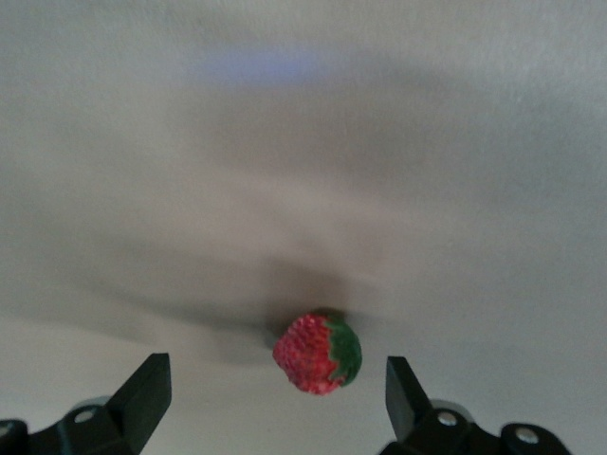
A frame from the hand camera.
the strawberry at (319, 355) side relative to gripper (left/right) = right
